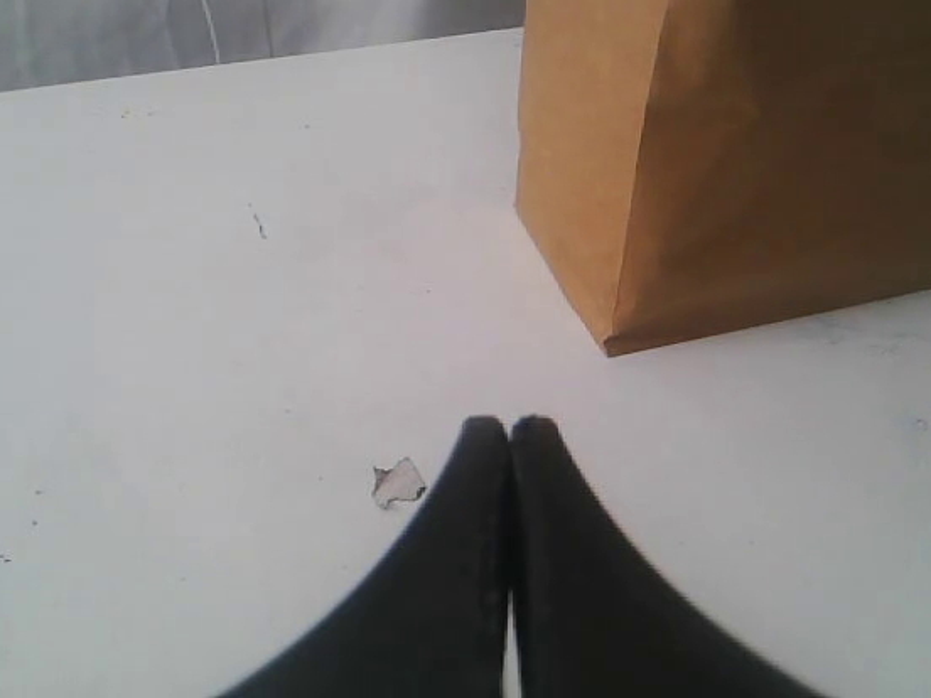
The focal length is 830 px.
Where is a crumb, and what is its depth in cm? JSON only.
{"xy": [397, 481], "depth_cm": 33.3}
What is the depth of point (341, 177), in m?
0.536
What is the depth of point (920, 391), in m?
0.380
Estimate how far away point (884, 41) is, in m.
0.317
